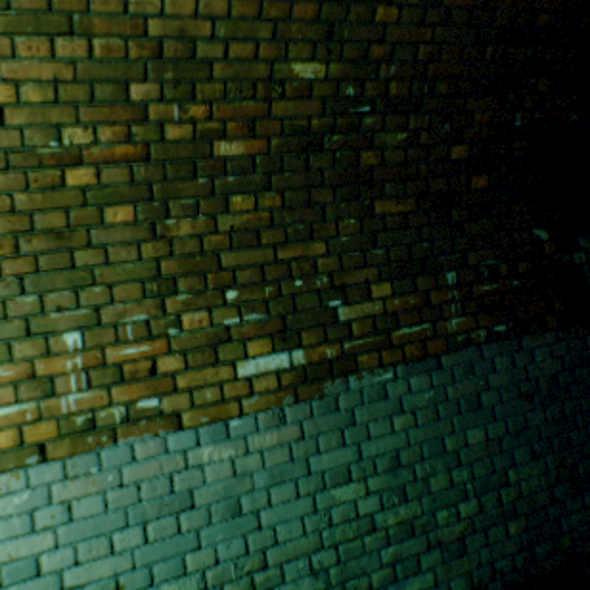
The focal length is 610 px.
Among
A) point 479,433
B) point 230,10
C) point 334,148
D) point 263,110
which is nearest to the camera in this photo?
point 230,10

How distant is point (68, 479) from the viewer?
2721 millimetres

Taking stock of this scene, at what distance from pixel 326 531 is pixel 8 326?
1.87m

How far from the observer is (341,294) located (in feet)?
11.1

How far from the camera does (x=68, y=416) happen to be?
2739mm

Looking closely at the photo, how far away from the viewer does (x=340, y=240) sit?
11.1 ft

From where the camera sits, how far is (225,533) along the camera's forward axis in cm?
301

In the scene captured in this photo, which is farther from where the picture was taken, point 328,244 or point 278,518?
point 328,244

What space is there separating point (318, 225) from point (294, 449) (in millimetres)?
1181

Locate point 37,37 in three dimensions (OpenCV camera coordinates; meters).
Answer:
(-1.06, -1.06, 2.40)

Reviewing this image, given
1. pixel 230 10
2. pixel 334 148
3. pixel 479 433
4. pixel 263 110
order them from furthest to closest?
pixel 479 433, pixel 334 148, pixel 263 110, pixel 230 10

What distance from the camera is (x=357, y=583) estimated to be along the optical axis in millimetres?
3274

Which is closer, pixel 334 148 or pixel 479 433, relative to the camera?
pixel 334 148

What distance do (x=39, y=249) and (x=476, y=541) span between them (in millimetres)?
2836

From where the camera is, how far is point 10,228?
2.62m

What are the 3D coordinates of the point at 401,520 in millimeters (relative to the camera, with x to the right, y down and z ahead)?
(562, 1204, 3428)

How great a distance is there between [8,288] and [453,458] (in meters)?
2.56

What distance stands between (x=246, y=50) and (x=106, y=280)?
1.27 m

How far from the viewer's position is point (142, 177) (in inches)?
112

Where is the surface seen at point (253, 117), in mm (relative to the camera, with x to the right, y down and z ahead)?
(-210, -888, 3005)

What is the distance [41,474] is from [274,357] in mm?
1228

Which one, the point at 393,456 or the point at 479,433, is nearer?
the point at 393,456

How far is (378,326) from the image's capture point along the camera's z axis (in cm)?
348
